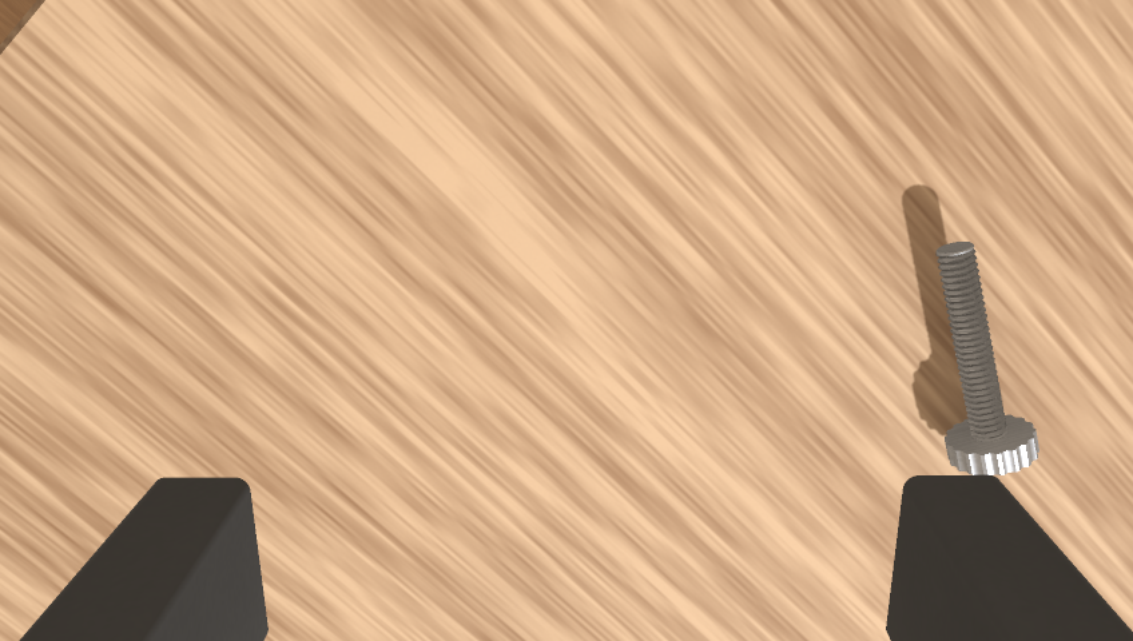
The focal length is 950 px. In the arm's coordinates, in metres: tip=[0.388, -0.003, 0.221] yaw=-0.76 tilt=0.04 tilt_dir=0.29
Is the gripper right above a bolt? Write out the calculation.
Bolt: pixel (988, 423)
Where the gripper would land: (563, 269)
Gap right in the image: about 0.093 m
Gap up in the image: about -0.033 m
Image right, in the arm's axes = (cos(yaw), sin(yaw)) = (cos(-0.76), sin(-0.76)) = (0.725, -0.689)
Image up, in the arm's axes = (-sin(yaw), cos(yaw)) = (0.689, 0.725)
Move = gap right * image right + gap up * image up = 0.093 * (0.725, -0.689) + (-0.033) * (0.689, 0.725) = (0.045, -0.088) m
Goal = tip + move = (0.388, -0.003) + (0.045, -0.088) = (0.433, -0.091) m
Length of the move = sqrt(0.045^2 + (-0.088)^2) = 0.099 m
Lined up (within 0.02 m)? 0.099 >= 0.02, so no
